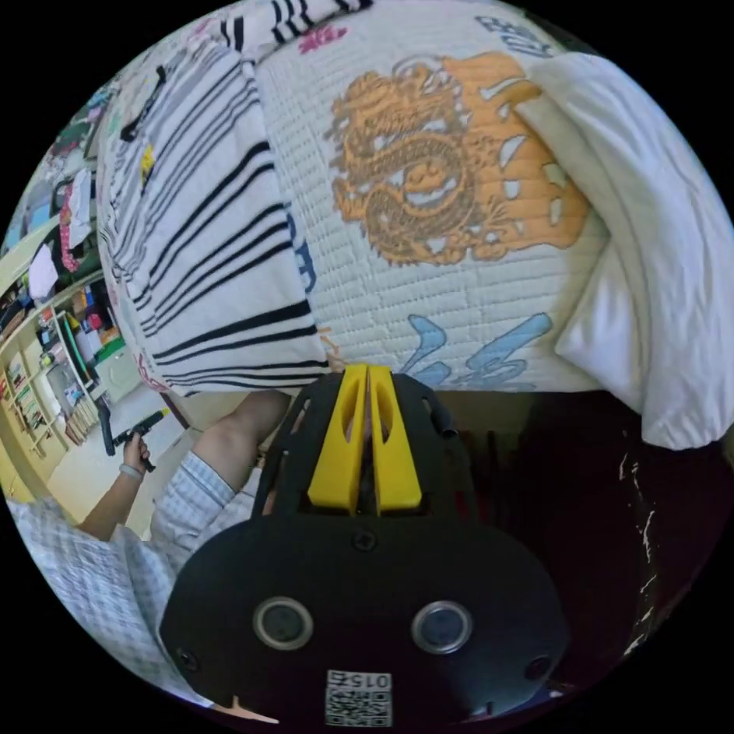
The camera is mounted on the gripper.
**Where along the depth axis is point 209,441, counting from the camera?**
Maybe 33.3 cm.

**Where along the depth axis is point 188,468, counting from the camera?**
Maybe 27.2 cm.

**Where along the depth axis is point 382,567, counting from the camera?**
Maybe 3.7 cm.

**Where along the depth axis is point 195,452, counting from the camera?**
Maybe 30.0 cm.

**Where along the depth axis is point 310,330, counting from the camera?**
Maybe 18.6 cm.

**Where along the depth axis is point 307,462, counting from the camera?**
Maybe 6.7 cm.

